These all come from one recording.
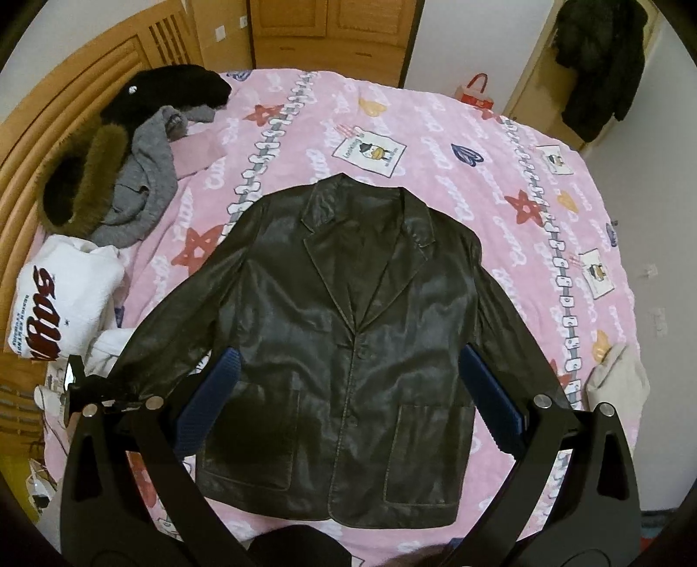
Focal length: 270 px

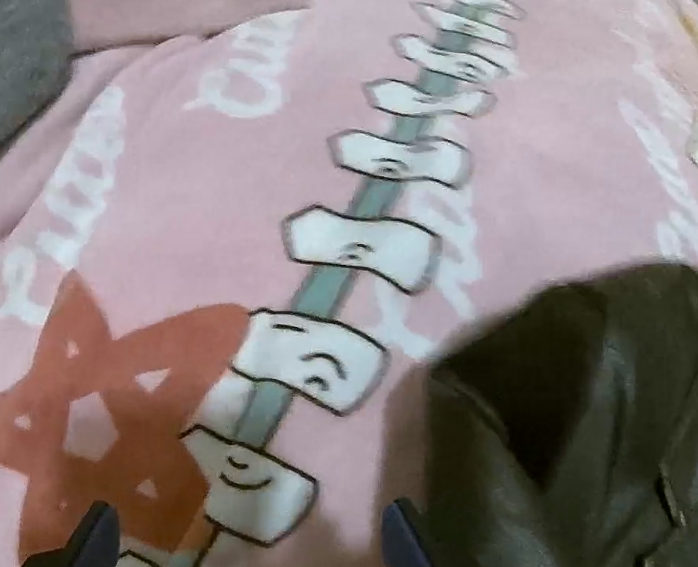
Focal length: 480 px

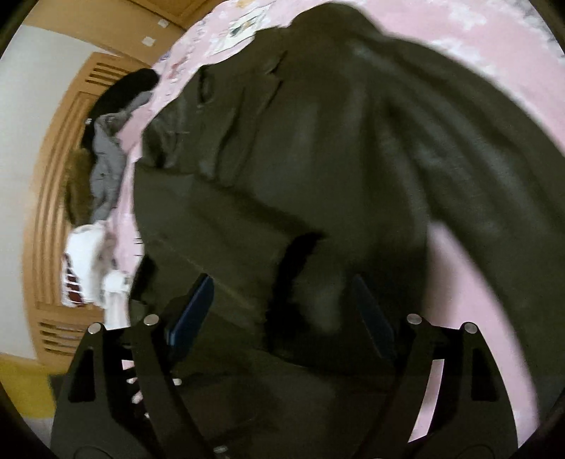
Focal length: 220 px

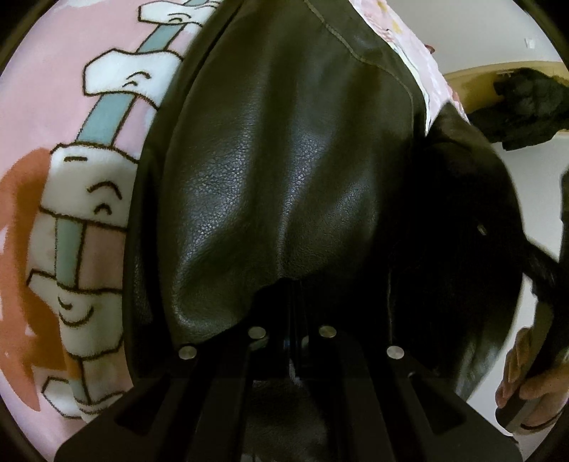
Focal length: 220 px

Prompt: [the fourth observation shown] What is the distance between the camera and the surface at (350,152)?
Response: 12cm

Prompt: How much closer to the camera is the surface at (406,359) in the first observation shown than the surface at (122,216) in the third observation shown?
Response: 12cm

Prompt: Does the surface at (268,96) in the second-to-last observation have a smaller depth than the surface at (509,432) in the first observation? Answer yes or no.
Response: no

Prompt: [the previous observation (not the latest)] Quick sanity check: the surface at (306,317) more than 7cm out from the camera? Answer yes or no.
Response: yes

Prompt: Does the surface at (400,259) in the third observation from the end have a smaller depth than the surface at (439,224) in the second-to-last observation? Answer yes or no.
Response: no

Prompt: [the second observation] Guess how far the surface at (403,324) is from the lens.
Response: 22cm

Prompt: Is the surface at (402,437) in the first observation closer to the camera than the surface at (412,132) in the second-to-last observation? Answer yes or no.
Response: no

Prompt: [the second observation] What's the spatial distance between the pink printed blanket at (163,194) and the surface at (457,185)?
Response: 16cm

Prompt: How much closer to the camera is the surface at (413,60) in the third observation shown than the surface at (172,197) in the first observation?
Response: 45cm

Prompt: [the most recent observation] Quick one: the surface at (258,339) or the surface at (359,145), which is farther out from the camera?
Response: the surface at (359,145)

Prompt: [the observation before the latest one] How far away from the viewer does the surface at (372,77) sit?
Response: 15cm

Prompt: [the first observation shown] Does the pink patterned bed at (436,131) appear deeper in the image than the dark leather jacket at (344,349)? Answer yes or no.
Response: yes

